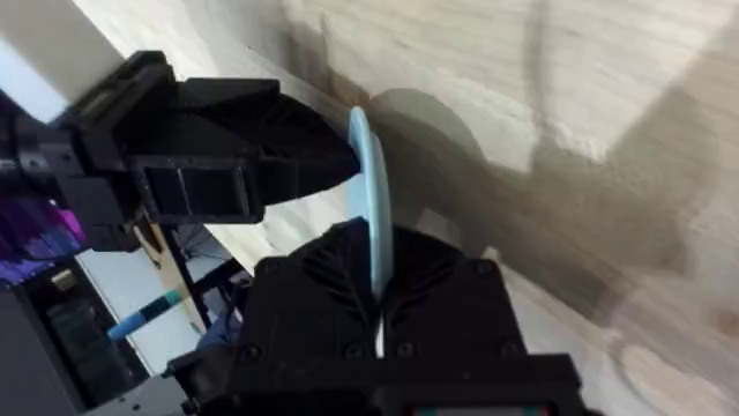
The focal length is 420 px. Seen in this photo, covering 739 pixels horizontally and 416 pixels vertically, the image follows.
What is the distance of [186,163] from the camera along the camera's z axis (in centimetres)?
18.0

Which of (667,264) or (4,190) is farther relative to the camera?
(4,190)

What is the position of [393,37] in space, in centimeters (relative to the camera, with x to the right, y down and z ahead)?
(0.8, -7.1, 18.2)

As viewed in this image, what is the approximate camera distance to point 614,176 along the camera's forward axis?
14.1 centimetres

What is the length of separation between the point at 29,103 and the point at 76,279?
3.145m

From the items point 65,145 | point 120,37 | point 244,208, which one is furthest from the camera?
point 120,37

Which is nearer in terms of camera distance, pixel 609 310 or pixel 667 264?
pixel 667 264

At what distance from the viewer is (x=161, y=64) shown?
0.233 meters

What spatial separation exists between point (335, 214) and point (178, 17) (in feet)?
0.669

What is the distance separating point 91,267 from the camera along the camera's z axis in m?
2.661

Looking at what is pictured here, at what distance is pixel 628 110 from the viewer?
0.128 m

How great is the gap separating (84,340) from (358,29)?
320.0cm

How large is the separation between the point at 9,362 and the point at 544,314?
2881 millimetres

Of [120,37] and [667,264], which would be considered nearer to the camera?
[667,264]

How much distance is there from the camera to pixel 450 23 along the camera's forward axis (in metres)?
0.158

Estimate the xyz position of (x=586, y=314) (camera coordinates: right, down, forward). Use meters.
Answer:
(0.090, 0.048, 0.179)

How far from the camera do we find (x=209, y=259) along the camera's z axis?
8.582 feet

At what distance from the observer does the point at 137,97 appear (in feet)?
0.621

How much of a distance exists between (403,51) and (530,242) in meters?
0.099

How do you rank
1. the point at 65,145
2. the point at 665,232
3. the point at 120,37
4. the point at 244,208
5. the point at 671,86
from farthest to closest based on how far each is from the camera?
the point at 120,37, the point at 244,208, the point at 65,145, the point at 665,232, the point at 671,86

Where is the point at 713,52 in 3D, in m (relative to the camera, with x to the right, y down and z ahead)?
(0.086, -0.038, 0.107)

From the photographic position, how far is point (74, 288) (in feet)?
8.862

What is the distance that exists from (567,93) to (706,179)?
0.047m
